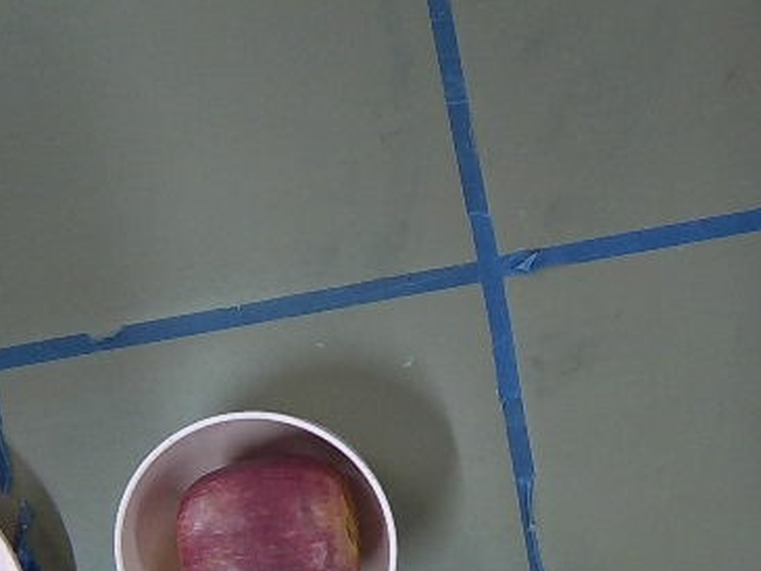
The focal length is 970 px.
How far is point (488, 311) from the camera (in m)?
0.45
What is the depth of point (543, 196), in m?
0.44
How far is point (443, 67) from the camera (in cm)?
43.3
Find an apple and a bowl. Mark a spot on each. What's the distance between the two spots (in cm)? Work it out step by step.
Apple: pixel (269, 532), depth ≈ 39.7 cm
Bowl: pixel (228, 438), depth ≈ 43.5 cm
Offset across the image ≈ 4.6 cm
Depth offset = 43.5 - 39.7 = 3.8 cm
Distance = √(offset across the image² + depth offset²) = √(4.6² + 3.8²) = 6.0 cm
